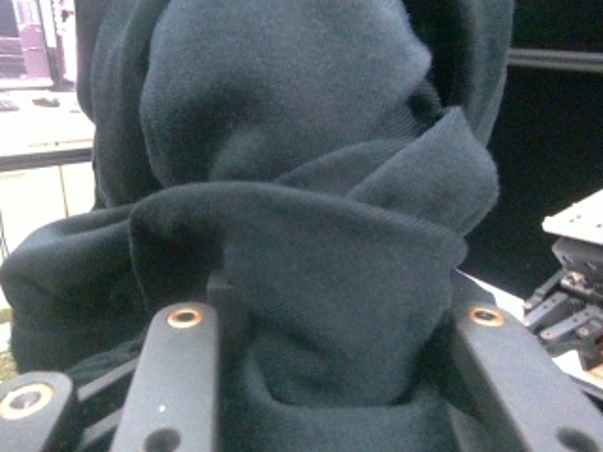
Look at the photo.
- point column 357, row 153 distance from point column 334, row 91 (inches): 0.4
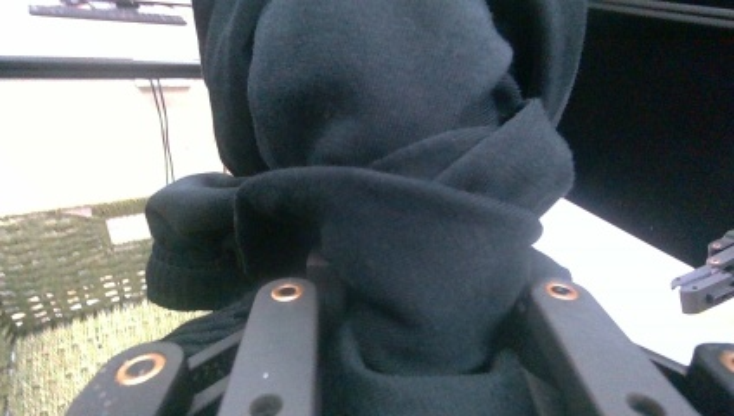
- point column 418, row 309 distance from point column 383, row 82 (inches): 1.6
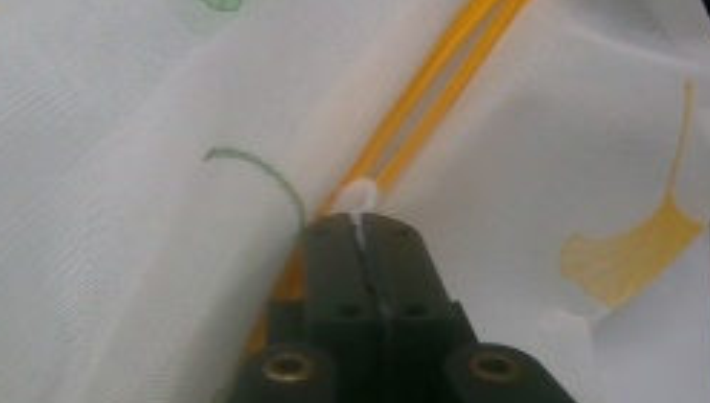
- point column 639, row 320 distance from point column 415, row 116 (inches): 4.5
